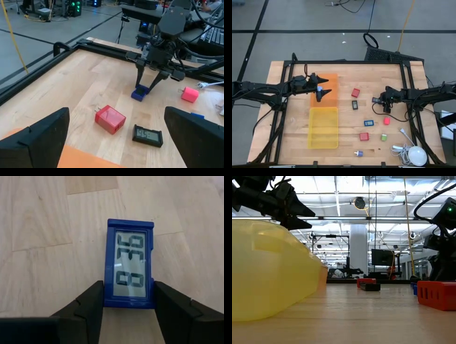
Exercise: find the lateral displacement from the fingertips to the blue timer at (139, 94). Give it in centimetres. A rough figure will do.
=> right: 10 centimetres
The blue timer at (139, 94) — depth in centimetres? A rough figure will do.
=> around 44 centimetres
